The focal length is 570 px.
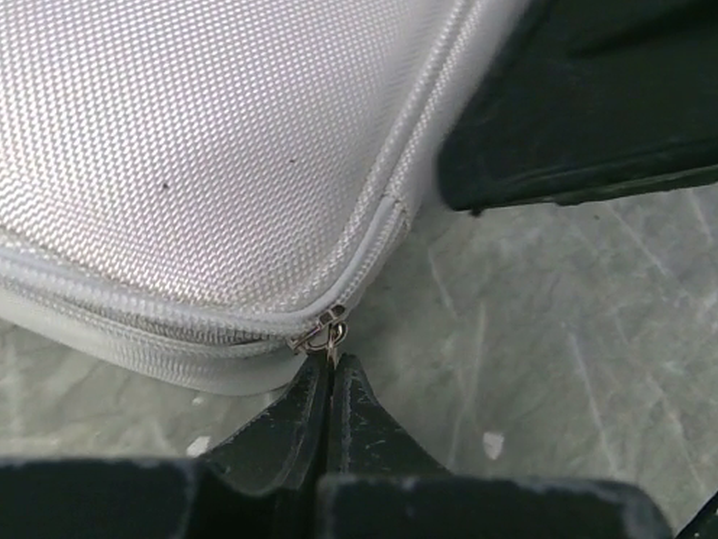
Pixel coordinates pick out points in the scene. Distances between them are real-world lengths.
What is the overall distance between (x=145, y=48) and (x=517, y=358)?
170mm

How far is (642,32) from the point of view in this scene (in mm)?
87

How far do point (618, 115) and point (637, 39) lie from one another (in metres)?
0.01

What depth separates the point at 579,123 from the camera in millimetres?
95

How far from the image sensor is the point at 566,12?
0.10 meters

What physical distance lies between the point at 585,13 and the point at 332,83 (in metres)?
0.06

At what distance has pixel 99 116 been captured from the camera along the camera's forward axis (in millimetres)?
110

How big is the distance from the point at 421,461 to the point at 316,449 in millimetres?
17

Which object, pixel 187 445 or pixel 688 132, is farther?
pixel 187 445

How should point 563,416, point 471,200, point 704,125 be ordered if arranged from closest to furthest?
1. point 704,125
2. point 471,200
3. point 563,416

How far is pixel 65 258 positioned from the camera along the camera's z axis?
0.10 metres

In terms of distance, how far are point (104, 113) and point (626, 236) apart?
8.77 inches

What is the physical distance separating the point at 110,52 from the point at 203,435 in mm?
123

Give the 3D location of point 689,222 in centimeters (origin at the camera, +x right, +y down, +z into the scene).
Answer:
(15.6, -2.2, 26.7)

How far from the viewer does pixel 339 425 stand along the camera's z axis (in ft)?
0.31

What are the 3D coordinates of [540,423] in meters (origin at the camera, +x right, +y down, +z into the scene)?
(0.070, 0.060, 0.216)

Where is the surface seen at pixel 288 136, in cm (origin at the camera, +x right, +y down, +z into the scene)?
(-1.5, -2.8, 12.4)

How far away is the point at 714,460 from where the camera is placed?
22.8 cm

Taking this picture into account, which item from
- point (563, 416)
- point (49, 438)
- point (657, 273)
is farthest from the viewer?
point (657, 273)

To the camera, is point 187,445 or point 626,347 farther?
point 626,347

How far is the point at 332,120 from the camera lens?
0.13 m

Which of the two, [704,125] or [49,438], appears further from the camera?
[49,438]

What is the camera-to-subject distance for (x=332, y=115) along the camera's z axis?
0.424 ft
